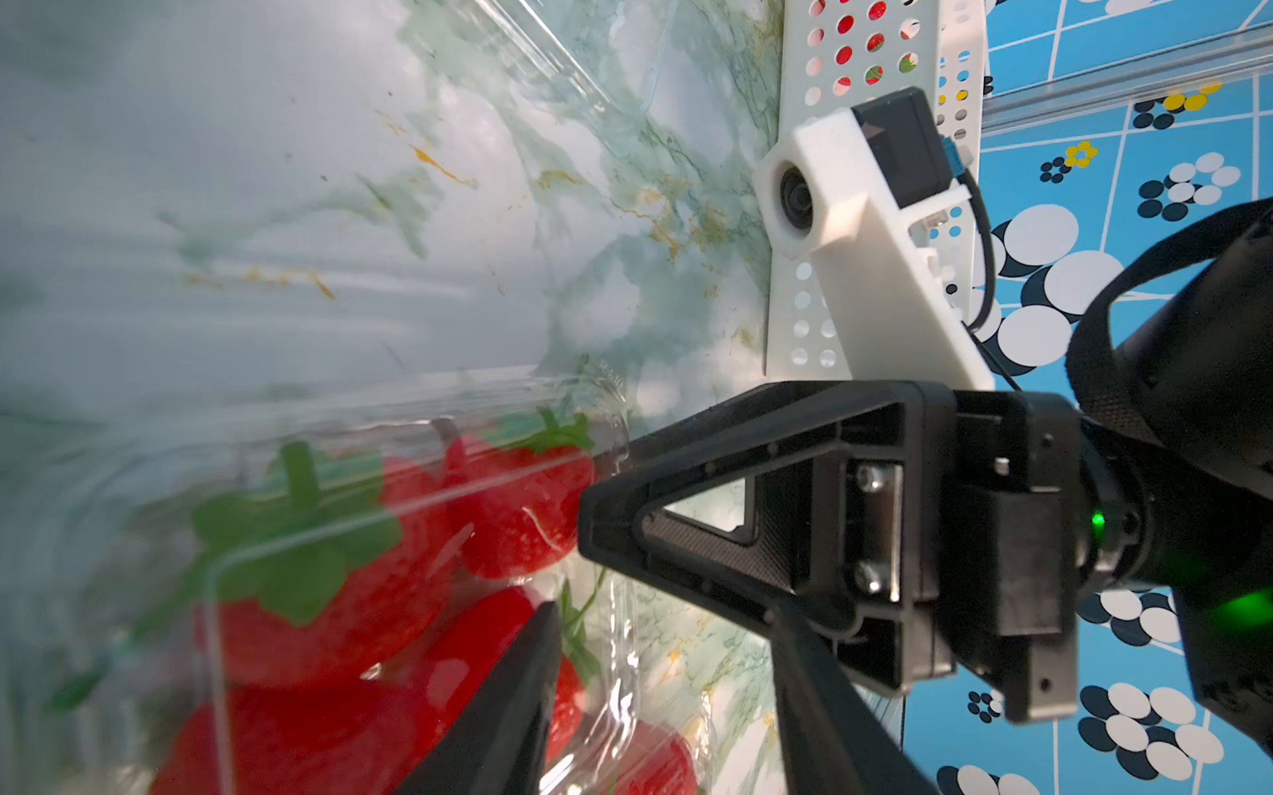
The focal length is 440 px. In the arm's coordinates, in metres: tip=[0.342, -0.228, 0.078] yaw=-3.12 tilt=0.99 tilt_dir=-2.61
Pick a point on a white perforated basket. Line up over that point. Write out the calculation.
White perforated basket: pixel (890, 40)
Going straight down, the gripper lands at: (531, 567)
Offset right in the picture ~ 0.174 m
Offset up in the picture ~ 0.196 m
Picture right, in the arm's axes = (cos(yaw), sin(yaw)) = (cos(-3.12), sin(-3.12)) = (-1.000, -0.022)
Picture up, in the arm's axes = (-sin(yaw), cos(yaw)) = (0.022, -1.000)
Move = offset right * picture right + offset up * picture up = 0.174 * (-1.000, -0.022) + 0.196 * (0.022, -1.000) = (-0.170, -0.200) m
Goal = tip + move = (0.342, -0.228) + (-0.170, -0.200) = (0.172, -0.428) m
Distance to move = sqrt((-0.170)**2 + (-0.200)**2) = 0.262 m
Lined up before the move (within 0.02 m)? 0.262 >= 0.02, so no
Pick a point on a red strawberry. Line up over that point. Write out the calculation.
Red strawberry: pixel (329, 743)
Going straight down, the gripper lands at: (531, 567)
Offset right in the picture ~ -0.048 m
Offset up in the picture ~ -0.013 m
Picture right, in the arm's axes = (cos(yaw), sin(yaw)) = (cos(-3.12), sin(-3.12)) = (-1.000, -0.022)
Picture up, in the arm's axes = (-sin(yaw), cos(yaw)) = (0.022, -1.000)
Move = offset right * picture right + offset up * picture up = -0.048 * (-1.000, -0.022) + (-0.013) * (0.022, -1.000) = (0.048, 0.014) m
Goal = tip + move = (0.342, -0.228) + (0.048, 0.014) = (0.390, -0.214) m
Distance to move = sqrt(0.048**2 + 0.014**2) = 0.050 m
Lined up before the move (within 0.02 m)? 0.050 >= 0.02, so no
